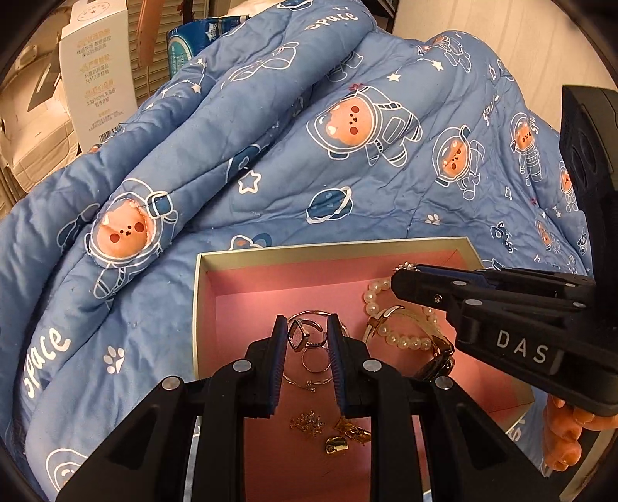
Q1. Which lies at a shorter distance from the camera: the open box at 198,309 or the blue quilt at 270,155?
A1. the open box

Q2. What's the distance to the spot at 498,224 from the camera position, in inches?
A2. 10.3 in

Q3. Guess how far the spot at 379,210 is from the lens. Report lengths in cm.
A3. 23.0 cm

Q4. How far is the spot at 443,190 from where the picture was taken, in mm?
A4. 239 mm

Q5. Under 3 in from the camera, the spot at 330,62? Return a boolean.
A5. false

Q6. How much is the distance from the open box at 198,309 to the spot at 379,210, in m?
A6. 0.193 m

